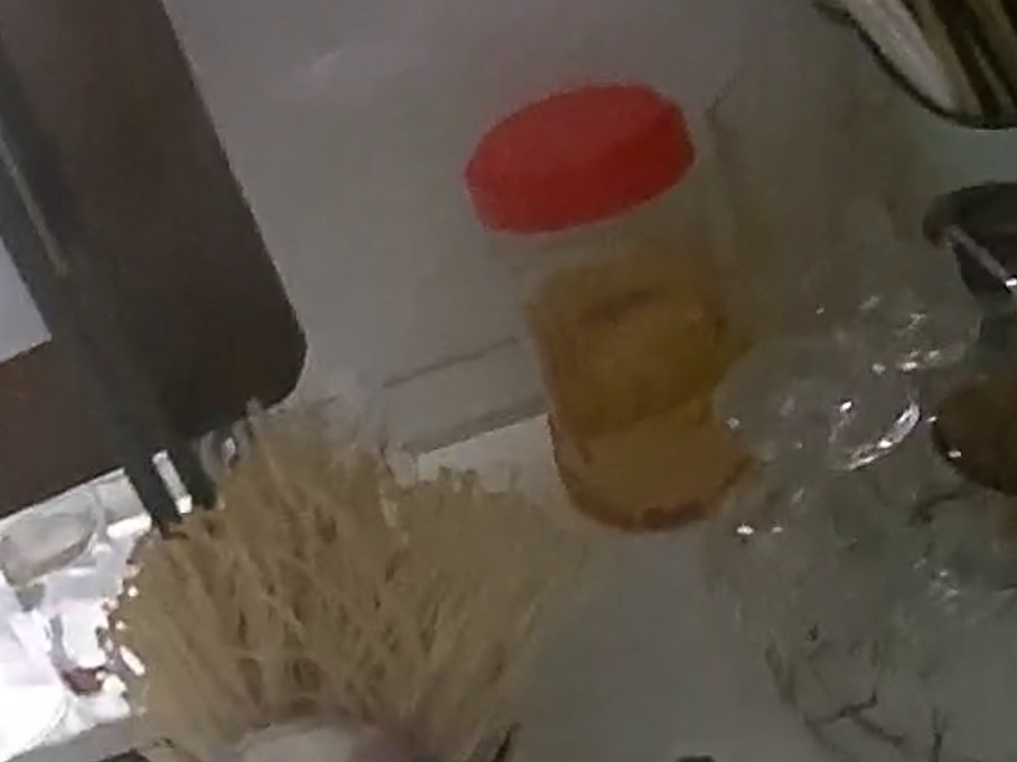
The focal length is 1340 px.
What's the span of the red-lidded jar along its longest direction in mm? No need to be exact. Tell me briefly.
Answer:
Roughly 190 millimeters at its longest.
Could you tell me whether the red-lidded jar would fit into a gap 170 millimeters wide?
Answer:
yep
